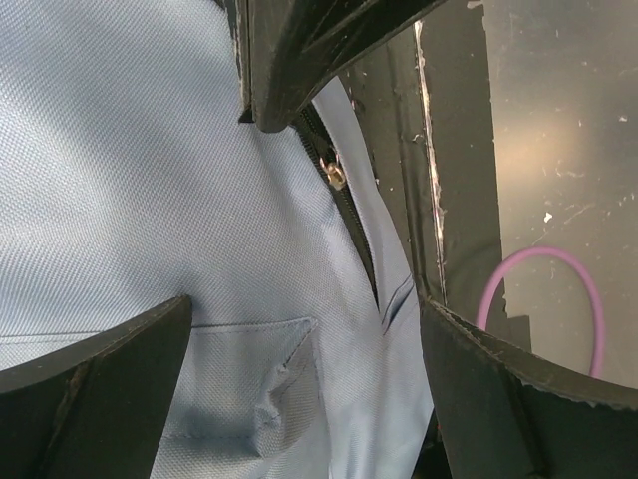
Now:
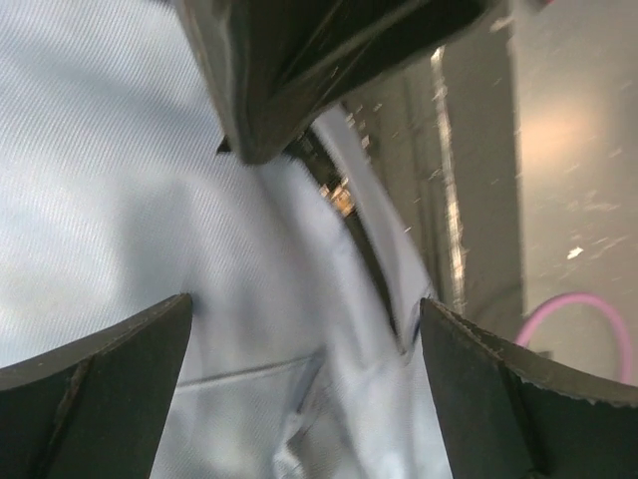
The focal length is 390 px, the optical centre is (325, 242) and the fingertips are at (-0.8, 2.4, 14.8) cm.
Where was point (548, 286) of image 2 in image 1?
[523, 245]
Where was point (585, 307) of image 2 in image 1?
[555, 261]
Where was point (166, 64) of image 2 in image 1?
out of view
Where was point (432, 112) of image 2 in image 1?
[413, 80]
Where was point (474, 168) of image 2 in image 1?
[450, 133]
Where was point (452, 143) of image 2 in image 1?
[429, 109]
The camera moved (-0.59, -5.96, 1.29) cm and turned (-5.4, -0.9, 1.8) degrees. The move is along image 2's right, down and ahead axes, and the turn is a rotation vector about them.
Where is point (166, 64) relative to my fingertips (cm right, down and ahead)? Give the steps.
In image 1: out of view, so can't triangulate
Depth by eye: about 14.2 cm
Right of the camera = (x - centre x) * depth / focal length = (166 - 325) * 14.2 / 390 = -5.8 cm
Down from the camera = (y - centre y) * depth / focal length = (64 - 242) * 14.2 / 390 = -6.5 cm
From the fingertips = (right, down, depth) - fingertips = (-5.8, -6.5, 14.2) - (-0.8, 2.4, 14.8) = (-5.0, -8.9, -0.6) cm
If I closed now, would that point be between the fingertips? no
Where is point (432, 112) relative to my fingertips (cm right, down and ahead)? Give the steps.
In image 1: (413, 80)
Lens distortion: small
Without the rotation = (413, 80) rotated by (5.4, 0.9, -1.8) degrees = (418, 31)
Disparity in y = 31 - 112 = -81 px
Pixels from centre = 31 - 242 = -211 px
Depth = (focal length * move down - pixels from centre * move ahead) / disparity = (390 * (-5.96) - (-211) * 1.29) / (-81) = (-2324.4 - (-272.19)) / (-81) = -2052.21 / (-81) = 25.3 cm
Right of the camera = (x - centre x) * depth / focal length = (432 - 325) * 25.3 / 390 = 6.9 cm
Down from the camera = (y - centre y) * depth / focal length = (112 - 242) * 25.3 / 390 = -8.4 cm
From the fingertips = (right, down, depth) - fingertips = (6.9, -8.4, 25.3) - (-0.8, 2.4, 14.8) = (7.7, -10.8, 10.5) cm
If I closed now, would that point be between the fingertips? no
